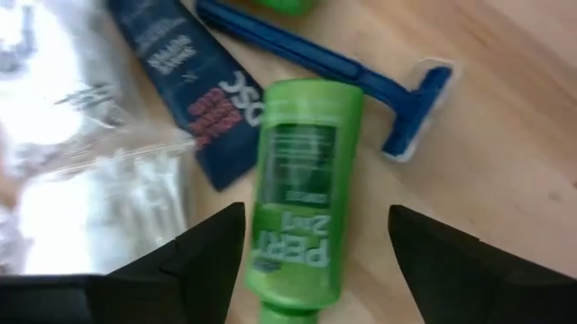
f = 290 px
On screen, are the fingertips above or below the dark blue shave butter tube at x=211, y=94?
below
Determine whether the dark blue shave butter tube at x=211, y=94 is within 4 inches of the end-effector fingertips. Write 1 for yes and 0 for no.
1
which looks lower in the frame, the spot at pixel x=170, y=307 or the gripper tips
the spot at pixel x=170, y=307
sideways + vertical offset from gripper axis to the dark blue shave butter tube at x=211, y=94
1.7 inches to the left, 1.6 inches up
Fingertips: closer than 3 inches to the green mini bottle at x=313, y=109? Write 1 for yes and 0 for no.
1
